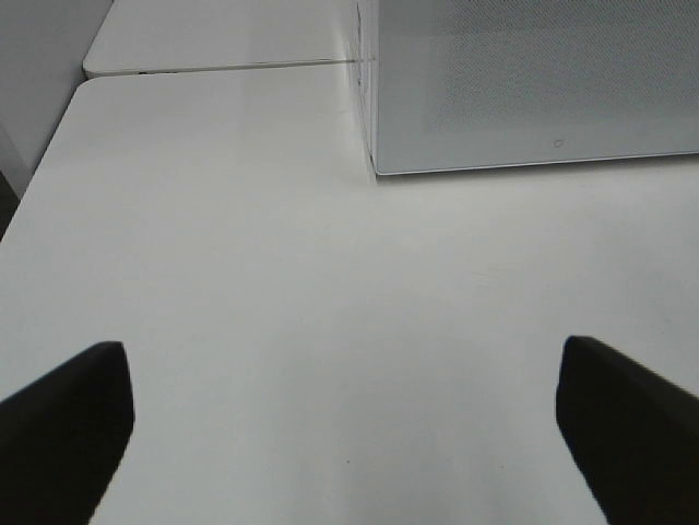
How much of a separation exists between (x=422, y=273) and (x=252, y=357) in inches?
6.01

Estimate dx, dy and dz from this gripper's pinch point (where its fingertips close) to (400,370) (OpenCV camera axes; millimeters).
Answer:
(39, 64, 273)

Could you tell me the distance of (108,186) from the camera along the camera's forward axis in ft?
1.763

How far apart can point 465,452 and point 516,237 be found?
0.196m

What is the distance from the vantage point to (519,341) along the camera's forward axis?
40.5 centimetres

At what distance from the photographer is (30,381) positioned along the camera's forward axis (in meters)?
0.398

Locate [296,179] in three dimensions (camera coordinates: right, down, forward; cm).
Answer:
(-5.1, -5.8, 53.5)

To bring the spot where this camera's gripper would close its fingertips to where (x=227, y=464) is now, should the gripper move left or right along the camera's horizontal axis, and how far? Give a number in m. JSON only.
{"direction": "left", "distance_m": 0.078}

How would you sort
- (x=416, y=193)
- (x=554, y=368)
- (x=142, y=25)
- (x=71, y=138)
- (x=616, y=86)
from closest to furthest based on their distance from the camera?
1. (x=554, y=368)
2. (x=616, y=86)
3. (x=416, y=193)
4. (x=71, y=138)
5. (x=142, y=25)

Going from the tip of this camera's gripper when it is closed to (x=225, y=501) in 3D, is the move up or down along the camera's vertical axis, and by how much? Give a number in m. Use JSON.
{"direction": "down", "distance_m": 0.132}

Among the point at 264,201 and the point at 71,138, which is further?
the point at 71,138

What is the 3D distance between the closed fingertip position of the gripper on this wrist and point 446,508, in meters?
0.257

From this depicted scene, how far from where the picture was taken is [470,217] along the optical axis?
49.1cm

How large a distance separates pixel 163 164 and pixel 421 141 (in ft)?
0.875

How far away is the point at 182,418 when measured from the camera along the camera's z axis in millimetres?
375

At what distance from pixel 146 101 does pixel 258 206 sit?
9.18 inches

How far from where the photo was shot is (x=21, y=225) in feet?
1.656

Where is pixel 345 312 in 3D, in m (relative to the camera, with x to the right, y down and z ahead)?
(-0.001, 0.058, 0.429)

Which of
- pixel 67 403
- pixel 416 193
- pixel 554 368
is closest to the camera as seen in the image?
pixel 67 403

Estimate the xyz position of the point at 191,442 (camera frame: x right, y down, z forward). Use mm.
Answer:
(-104, 136, 364)

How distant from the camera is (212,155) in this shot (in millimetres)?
564

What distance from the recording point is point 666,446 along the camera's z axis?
8.6 centimetres

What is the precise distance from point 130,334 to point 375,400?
0.197 meters

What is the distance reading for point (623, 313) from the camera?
41.7 centimetres

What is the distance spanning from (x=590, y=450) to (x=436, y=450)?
10.40 inches

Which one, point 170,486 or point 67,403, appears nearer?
point 67,403

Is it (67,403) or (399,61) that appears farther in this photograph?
(399,61)
